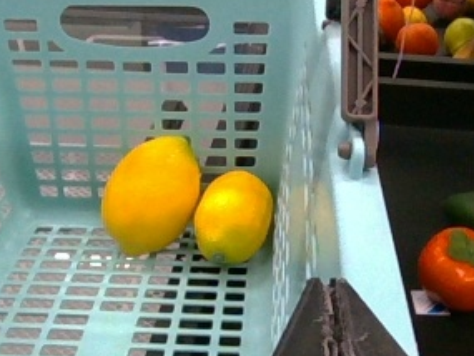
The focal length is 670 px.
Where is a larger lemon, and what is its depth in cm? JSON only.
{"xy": [153, 187], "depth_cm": 46.2}
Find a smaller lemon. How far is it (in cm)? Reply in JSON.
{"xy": [235, 212], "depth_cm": 46.0}
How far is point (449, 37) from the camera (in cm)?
126.3
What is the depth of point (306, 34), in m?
0.434
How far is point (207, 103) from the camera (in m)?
0.495
